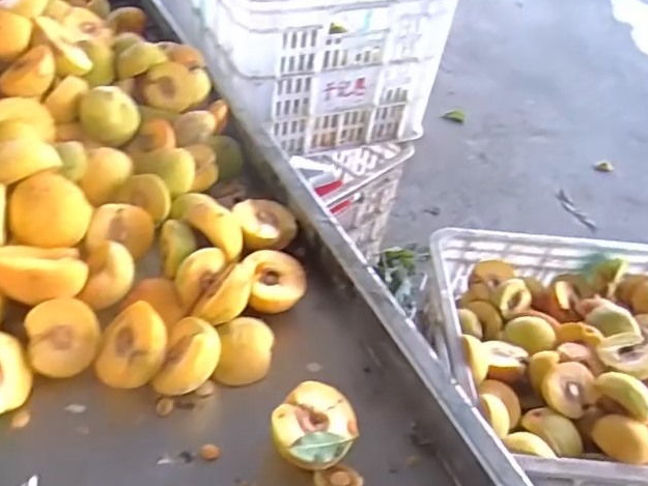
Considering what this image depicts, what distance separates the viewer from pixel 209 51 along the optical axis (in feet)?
3.144

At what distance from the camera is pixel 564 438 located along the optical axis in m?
0.694

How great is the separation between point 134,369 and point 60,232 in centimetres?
16.7

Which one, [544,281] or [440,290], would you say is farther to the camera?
[544,281]

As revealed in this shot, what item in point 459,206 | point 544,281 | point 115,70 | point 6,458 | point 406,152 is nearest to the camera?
point 6,458

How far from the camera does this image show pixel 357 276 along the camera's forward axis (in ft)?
1.869

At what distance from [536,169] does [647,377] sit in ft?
3.447

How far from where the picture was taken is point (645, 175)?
168.1 cm

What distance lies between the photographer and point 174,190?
66.4cm

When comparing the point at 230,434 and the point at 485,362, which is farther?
the point at 485,362

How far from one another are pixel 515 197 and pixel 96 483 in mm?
1306

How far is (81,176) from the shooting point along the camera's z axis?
62.4 cm

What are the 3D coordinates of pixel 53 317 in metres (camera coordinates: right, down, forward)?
(-0.228, 0.063, 0.487)

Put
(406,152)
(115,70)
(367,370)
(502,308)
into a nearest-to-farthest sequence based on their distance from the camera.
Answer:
(367,370) → (115,70) → (502,308) → (406,152)

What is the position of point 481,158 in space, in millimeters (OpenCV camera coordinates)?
(408, -223, 1594)

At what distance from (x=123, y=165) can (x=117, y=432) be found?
0.311 meters

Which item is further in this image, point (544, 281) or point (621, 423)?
point (544, 281)

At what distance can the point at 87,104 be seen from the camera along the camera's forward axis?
67.5 cm

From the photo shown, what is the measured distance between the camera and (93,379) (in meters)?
0.501

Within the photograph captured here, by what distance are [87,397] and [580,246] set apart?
0.755 metres

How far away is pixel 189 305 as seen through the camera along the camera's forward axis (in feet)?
1.772

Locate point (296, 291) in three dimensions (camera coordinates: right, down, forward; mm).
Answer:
(-27, 45, 561)

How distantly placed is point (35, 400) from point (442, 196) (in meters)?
1.137
